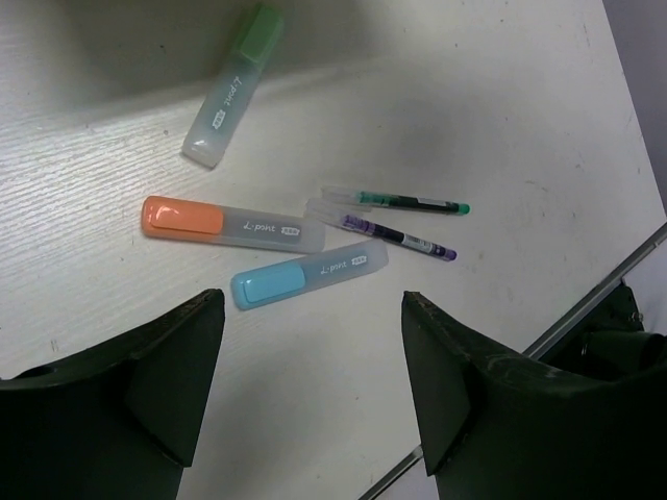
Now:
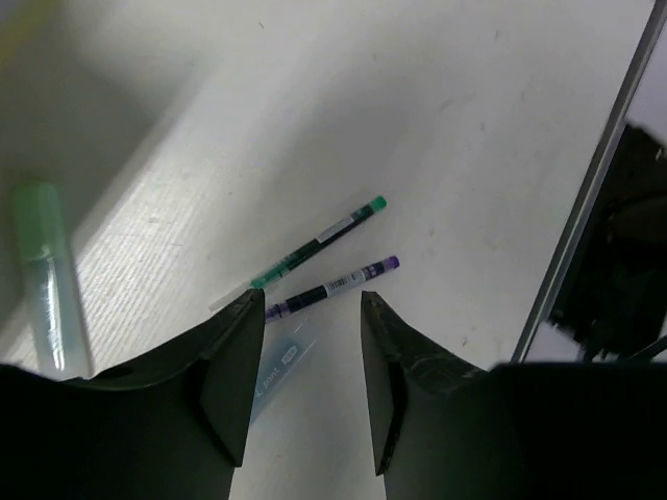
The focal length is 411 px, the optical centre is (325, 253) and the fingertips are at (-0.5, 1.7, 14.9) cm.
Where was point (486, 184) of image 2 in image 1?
[527, 253]
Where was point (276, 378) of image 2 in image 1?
[343, 269]
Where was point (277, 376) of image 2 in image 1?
[344, 269]
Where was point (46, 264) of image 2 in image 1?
[251, 67]
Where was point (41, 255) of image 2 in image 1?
[253, 59]
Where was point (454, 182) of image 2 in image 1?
[511, 235]
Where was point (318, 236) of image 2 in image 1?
[419, 198]
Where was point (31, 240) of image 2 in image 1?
[253, 44]
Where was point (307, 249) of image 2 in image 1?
[407, 203]
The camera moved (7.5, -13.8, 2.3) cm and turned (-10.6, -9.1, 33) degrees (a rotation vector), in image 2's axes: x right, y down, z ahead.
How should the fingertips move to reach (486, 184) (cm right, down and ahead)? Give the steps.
In image 1: (527, 253)
Lens distortion: small
Without the rotation = (527, 253) rotated by (10.6, 9.1, -33) degrees = (562, 29)
Parallax in y = 29 − 184 = -155 px
Pixels from centre = 29 − 253 = -224 px
Depth = (focal length × move down − pixels from centre × move ahead) ÷ parallax = (411 × (-13.8) − (-224) × 2.3) ÷ (-155) = (-5671.8 − (-515.2)) ÷ (-155) = -5156.6 ÷ (-155) = 33.3 cm
Right of the camera = (x − centre x) × depth ÷ focal length = (486 − 325) × 33.3 ÷ 411 = 13.0 cm
Down from the camera = (y − centre y) × depth ÷ focal length = (184 − 253) × 33.3 ÷ 411 = -5.6 cm
Offset = (right, down, depth) − fingertips = (13.0, -5.6, 33.3) − (-0.5, 1.7, 14.9) = (13.5, -7.3, 18.4) cm
Between the fingers? no
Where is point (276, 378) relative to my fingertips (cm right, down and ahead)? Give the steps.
In image 1: (343, 269)
Lens distortion: small
Without the rotation = (343, 269) rotated by (10.6, 9.1, -33) degrees = (391, 164)
Parallax in y = 164 − 378 = -214 px
Pixels from centre = 164 − 253 = -89 px
Depth = (focal length × move down − pixels from centre × move ahead) ÷ parallax = (411 × (-13.8) − (-89) × 2.3) ÷ (-214) = (-5671.8 − (-204.7)) ÷ (-214) = -5467.1 ÷ (-214) = 25.5 cm
Right of the camera = (x − centre x) × depth ÷ focal length = (276 − 325) × 25.5 ÷ 411 = -3.0 cm
Down from the camera = (y − centre y) × depth ÷ focal length = (378 − 253) × 25.5 ÷ 411 = 7.8 cm
Offset = (right, down, depth) − fingertips = (-3.0, 7.8, 25.5) − (-0.5, 1.7, 14.9) = (-2.5, 6.1, 10.6) cm
Between the fingers? no
